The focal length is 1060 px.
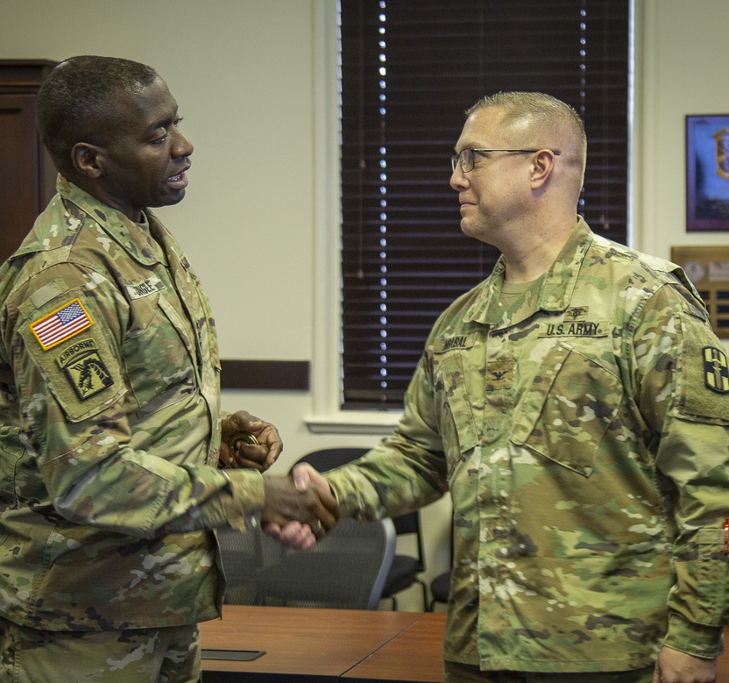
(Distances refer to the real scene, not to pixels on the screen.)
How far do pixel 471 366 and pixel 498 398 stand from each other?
104mm

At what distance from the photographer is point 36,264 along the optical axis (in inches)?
69.1

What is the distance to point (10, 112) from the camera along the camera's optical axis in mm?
4377

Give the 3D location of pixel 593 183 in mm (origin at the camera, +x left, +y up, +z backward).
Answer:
(-1026, 706, -4765)

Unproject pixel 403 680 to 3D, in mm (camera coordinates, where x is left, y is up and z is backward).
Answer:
(-79, -690, -2142)

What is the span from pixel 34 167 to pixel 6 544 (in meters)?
2.87

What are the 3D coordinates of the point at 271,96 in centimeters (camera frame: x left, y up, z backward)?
(42, 110, -477)

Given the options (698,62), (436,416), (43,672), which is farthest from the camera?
(698,62)

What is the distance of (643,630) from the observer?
183 cm

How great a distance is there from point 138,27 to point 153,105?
3.16 meters

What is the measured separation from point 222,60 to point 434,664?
10.8 feet

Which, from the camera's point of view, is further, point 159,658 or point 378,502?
point 378,502

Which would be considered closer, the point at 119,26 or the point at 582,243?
the point at 582,243

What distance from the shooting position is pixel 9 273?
1797mm

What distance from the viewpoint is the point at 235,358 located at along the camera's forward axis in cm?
487

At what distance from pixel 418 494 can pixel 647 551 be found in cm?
56

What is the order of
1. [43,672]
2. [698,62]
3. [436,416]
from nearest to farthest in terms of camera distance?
[43,672] < [436,416] < [698,62]

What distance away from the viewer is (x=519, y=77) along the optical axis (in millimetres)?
4690

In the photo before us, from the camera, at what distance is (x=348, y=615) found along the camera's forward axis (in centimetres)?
269

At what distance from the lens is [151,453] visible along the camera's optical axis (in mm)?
1811

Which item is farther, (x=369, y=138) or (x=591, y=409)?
(x=369, y=138)

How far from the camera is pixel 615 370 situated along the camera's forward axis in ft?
6.20

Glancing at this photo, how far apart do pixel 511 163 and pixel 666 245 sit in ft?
8.72
